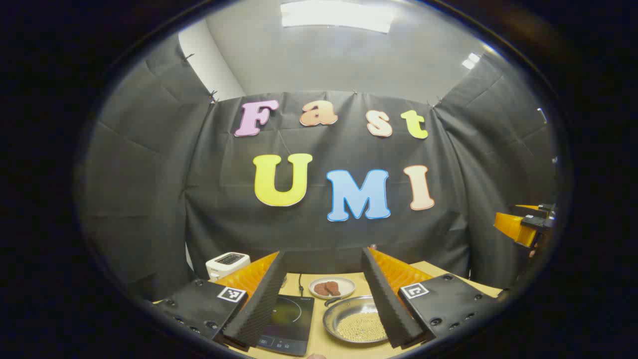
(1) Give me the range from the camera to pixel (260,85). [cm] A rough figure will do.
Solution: Roughly 211 cm
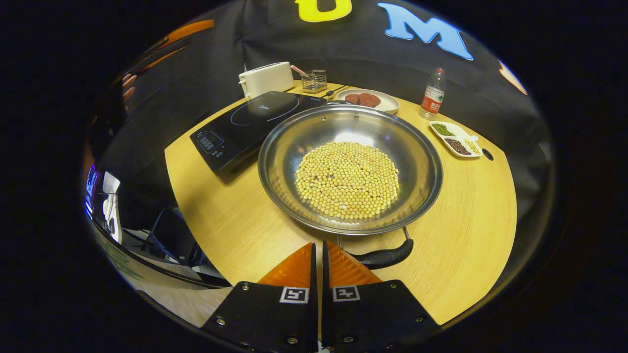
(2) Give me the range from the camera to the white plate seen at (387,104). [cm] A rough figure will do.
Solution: Roughly 44 cm
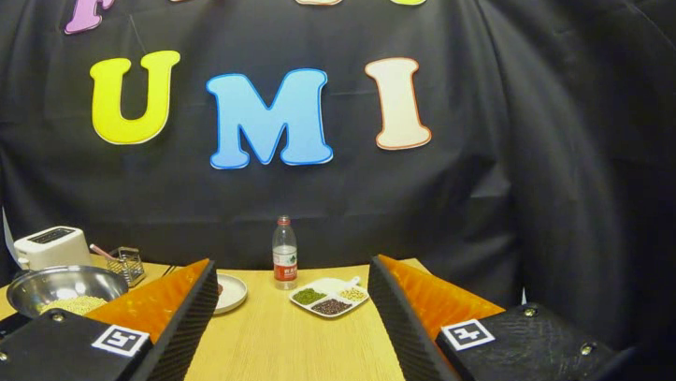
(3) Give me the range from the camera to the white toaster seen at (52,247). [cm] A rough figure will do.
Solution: Roughly 47 cm
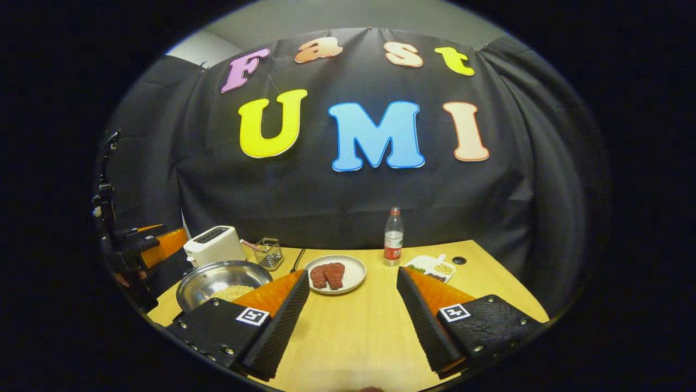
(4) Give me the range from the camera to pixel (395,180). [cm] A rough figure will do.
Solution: Roughly 61 cm
